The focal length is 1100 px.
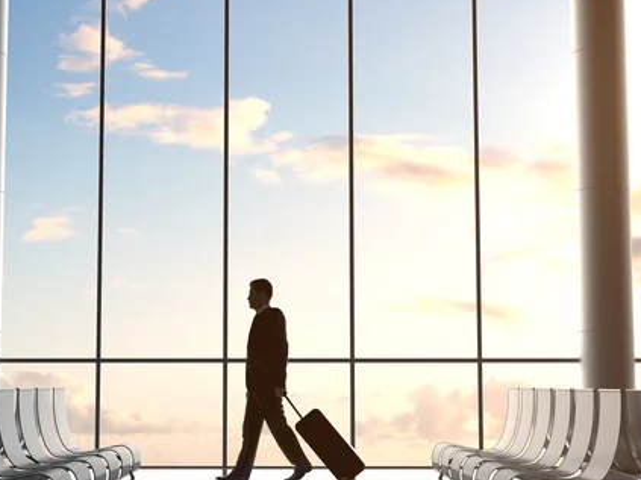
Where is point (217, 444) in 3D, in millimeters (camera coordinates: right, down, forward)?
(-990, 1966, 10559)

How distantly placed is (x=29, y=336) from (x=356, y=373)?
3740mm

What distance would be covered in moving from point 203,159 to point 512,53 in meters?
3.63

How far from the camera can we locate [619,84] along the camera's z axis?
35.6 ft

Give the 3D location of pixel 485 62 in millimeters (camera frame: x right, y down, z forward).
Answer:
(1679, -1803, 11316)

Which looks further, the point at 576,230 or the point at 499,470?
the point at 576,230

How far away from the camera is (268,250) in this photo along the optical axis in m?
13.5

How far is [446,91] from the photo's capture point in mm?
13430

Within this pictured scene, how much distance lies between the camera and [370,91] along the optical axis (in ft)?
38.9

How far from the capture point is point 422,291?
14.0 m

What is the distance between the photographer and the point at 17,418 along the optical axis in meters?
7.60

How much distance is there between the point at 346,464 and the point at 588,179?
12.5 ft

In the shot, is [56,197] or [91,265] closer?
[91,265]

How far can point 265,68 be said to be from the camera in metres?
13.3

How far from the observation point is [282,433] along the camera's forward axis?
9.07 m

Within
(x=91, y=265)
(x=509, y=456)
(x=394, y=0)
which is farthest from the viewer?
(x=394, y=0)

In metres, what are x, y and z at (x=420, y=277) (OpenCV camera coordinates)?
(1.29, 0.49, 14.32)

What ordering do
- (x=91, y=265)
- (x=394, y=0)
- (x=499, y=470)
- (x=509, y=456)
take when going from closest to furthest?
1. (x=499, y=470)
2. (x=509, y=456)
3. (x=91, y=265)
4. (x=394, y=0)

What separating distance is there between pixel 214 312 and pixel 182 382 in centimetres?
78

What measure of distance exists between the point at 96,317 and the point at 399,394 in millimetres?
3271

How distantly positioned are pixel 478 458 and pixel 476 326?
3022 millimetres

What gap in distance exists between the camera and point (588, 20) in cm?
1098

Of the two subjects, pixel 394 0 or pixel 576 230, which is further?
pixel 394 0
